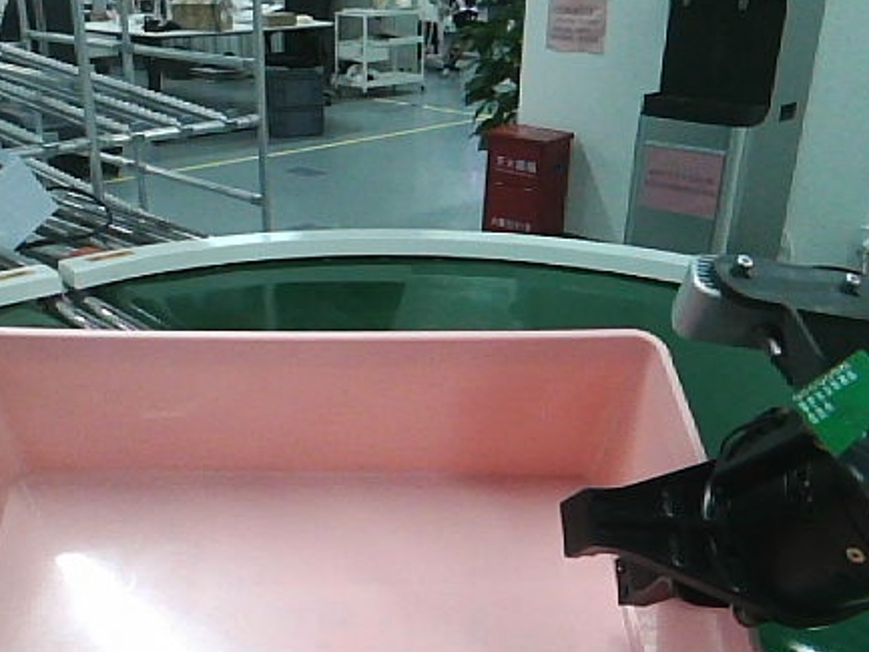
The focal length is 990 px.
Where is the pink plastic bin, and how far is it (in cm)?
(275, 626), 45.6 cm
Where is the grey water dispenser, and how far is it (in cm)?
(713, 165), 330.4 cm
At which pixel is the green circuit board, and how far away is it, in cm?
(851, 412), 28.0 cm
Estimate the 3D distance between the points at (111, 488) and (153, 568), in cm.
5.3
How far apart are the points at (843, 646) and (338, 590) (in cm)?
54.2
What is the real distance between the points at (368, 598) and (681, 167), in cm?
320.0
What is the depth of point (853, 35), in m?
3.280
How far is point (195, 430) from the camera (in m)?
0.480
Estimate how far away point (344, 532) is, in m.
0.491
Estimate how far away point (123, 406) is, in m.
0.463
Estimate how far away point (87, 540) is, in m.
0.480
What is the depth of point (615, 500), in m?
0.333
